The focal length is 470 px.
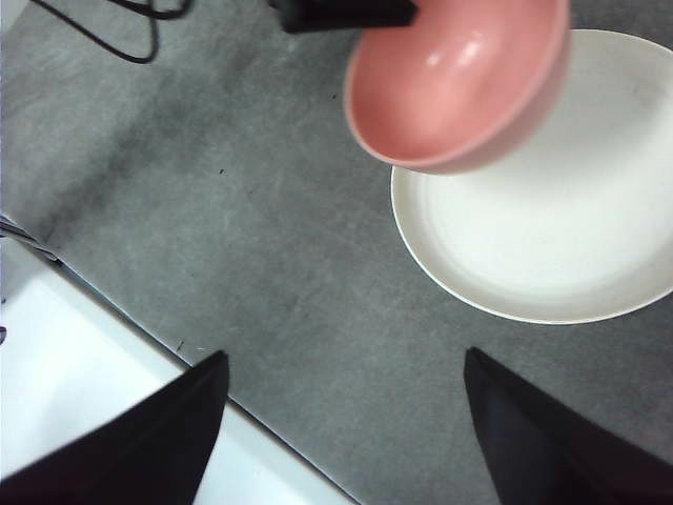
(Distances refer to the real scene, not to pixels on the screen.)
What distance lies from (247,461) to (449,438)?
0.464 feet

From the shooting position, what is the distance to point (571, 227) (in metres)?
0.30

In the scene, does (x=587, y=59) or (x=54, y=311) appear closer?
(x=587, y=59)

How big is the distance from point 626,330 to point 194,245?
0.33 meters

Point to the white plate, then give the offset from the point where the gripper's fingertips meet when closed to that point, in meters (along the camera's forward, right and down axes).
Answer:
(547, 222), offset (0.181, 0.128, -0.048)

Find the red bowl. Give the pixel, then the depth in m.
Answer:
(453, 85), 0.290 m

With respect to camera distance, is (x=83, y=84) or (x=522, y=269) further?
(x=83, y=84)

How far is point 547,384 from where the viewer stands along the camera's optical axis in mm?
279

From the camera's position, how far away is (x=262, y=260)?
0.38 meters

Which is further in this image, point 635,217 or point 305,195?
point 305,195

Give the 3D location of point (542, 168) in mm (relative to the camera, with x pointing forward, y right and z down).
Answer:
(316, 131, -55)

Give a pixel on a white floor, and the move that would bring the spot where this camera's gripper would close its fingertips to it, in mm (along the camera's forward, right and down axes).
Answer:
(74, 400), offset (281, -231, 97)

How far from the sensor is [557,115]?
1.064ft

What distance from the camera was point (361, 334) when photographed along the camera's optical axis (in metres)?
0.33

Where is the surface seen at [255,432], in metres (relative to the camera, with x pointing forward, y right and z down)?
(0.337, -0.064, 0.129)

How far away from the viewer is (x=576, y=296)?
28.1cm

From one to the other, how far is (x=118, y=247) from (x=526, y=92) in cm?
38.0

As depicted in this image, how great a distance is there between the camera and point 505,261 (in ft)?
1.00

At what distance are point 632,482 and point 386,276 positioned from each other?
0.893ft

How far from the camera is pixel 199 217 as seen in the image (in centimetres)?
42.2
